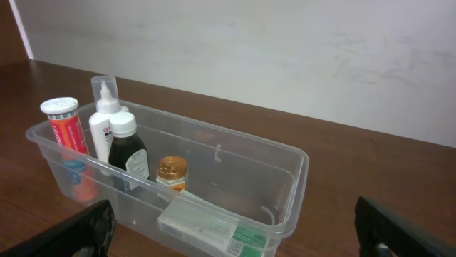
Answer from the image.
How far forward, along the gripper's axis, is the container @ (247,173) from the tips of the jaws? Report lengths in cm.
18.4
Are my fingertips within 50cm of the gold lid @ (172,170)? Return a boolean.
True
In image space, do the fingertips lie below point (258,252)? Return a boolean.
False
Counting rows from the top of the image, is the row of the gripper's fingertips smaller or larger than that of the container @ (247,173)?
Larger
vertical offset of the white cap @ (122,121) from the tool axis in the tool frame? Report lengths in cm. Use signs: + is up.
-3.8
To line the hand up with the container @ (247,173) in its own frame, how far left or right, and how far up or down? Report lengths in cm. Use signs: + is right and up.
[2.8, -11.3]
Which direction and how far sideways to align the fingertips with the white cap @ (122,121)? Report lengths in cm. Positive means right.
-12.6
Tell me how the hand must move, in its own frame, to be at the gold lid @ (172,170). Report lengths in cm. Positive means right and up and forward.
[-7.2, -10.8, 18.2]
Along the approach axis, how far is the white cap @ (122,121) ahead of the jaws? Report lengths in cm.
18.5
